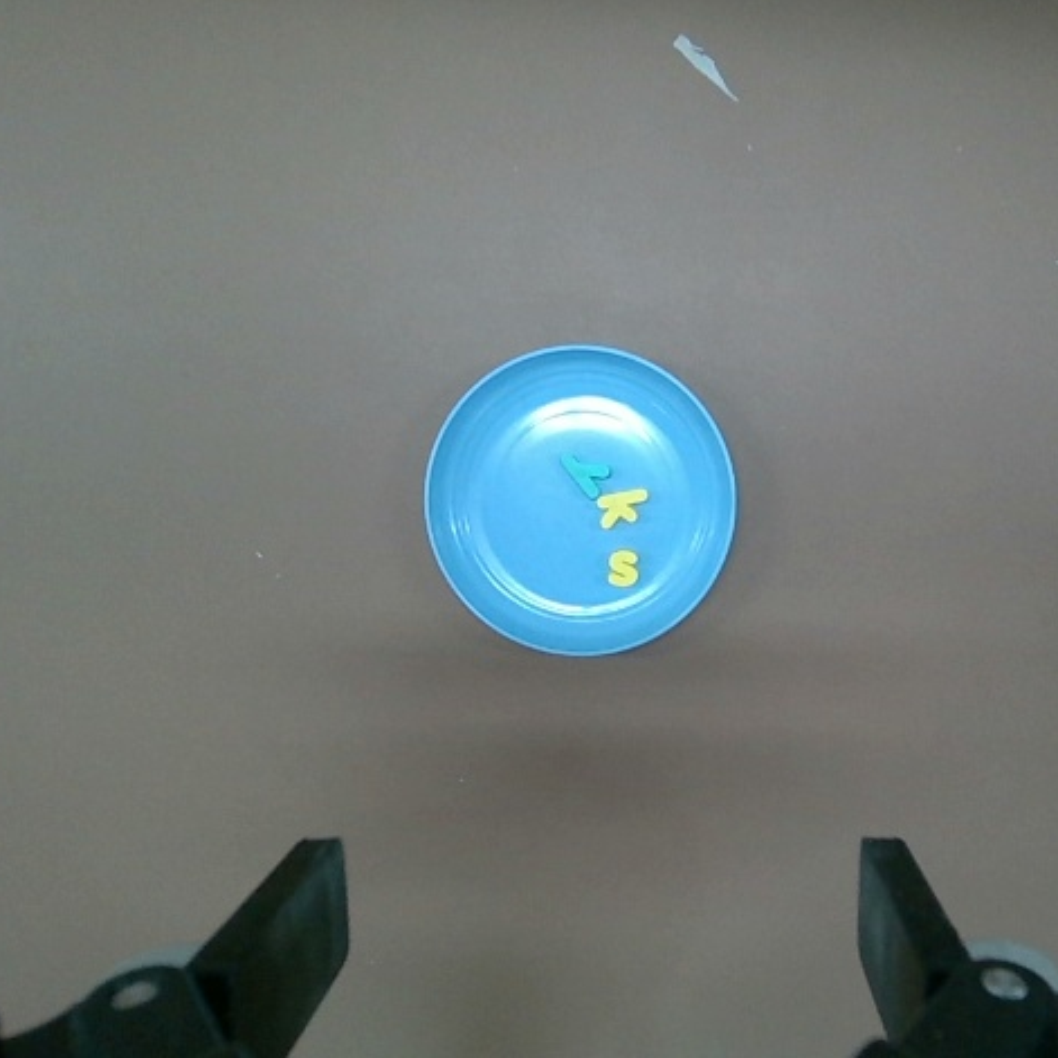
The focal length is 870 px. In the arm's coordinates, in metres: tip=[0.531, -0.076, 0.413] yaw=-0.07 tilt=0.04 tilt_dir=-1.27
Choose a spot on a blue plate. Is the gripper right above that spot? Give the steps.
Blue plate: pixel (580, 502)
Going straight down, the gripper lands at: (636, 543)
Error right in the picture: about -0.035 m
Error up in the picture: about 0.028 m
Picture right, in the arm's axes = (cos(yaw), sin(yaw)) = (cos(-0.07), sin(-0.07)) = (0.998, -0.070)
Picture up, in the arm's axes = (-sin(yaw), cos(yaw)) = (0.070, 0.998)
Move = error right * picture right + error up * picture up = -0.035 * (0.998, -0.070) + 0.028 * (0.070, 0.998) = (-0.033, 0.030) m
New position = tip + move = (0.531, -0.076) + (-0.033, 0.030) = (0.498, -0.046) m
Distance to move = sqrt((-0.033)^2 + 0.030^2) = 0.045 m
Lined up (within 0.02 m)? 0.045 >= 0.02, so no
